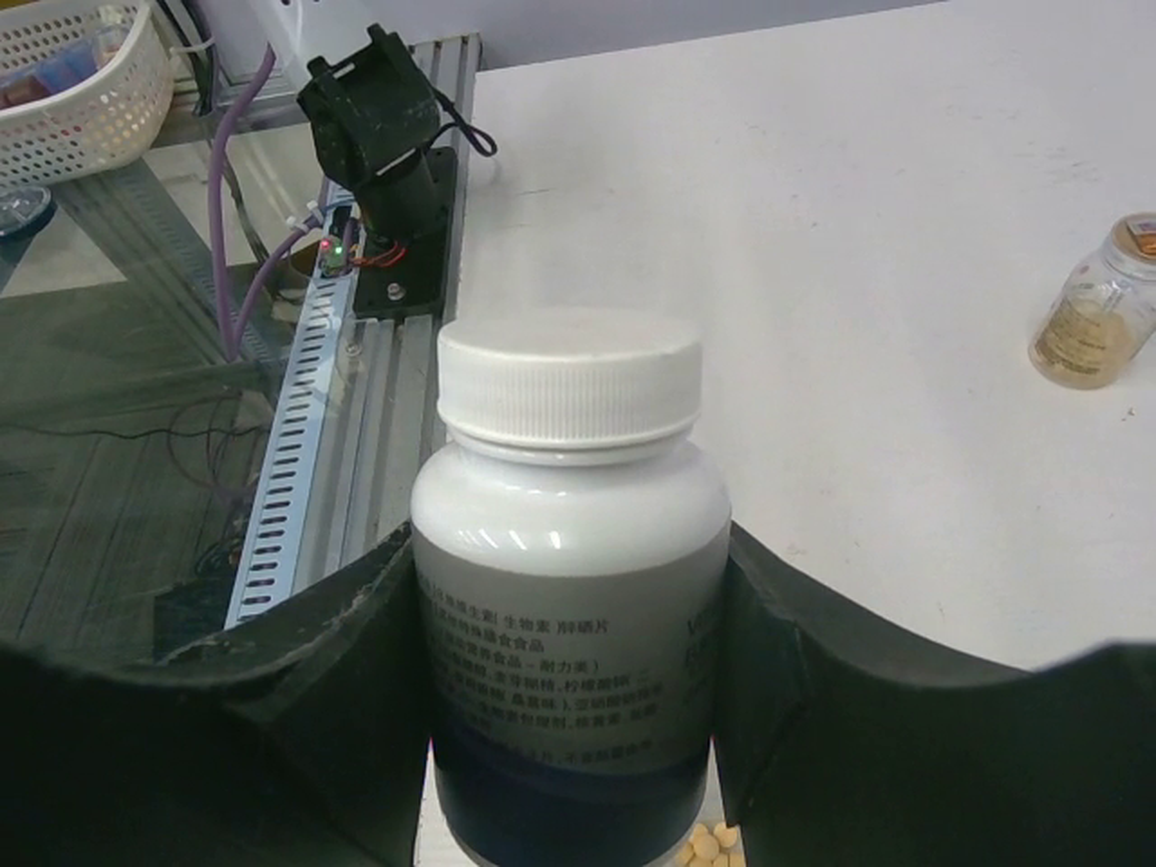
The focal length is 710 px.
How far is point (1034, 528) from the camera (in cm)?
37.4
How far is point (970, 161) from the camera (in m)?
0.54
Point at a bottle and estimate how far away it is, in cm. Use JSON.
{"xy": [571, 515], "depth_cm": 9.1}
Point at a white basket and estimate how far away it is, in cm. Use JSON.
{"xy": [94, 127], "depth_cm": 65.4}
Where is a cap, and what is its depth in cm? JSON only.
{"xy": [560, 378], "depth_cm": 8.8}
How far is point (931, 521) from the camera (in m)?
0.38
